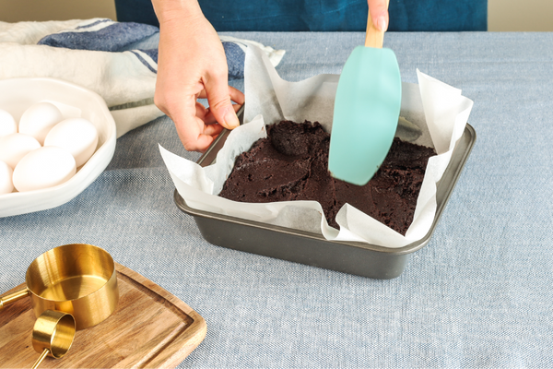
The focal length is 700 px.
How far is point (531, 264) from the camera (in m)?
0.597
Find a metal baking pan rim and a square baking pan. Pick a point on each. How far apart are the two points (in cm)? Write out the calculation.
Metal baking pan rim: pixel (351, 244), depth ≈ 55.3 cm
Square baking pan: pixel (318, 243), depth ≈ 57.1 cm
Gap in the image plane ≈ 2.5 cm
Depth gap = 57.1 - 55.3 = 1.8 cm
Distance = sqrt(gap in the image plane^2 + depth gap^2) = sqrt(2.5^2 + 1.8^2) = 3.1 cm
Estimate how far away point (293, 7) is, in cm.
93.9
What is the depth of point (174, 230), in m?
0.650
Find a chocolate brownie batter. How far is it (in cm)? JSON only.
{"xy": [313, 180], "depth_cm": 64.7}
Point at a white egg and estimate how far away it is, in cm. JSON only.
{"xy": [43, 169], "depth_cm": 63.6}
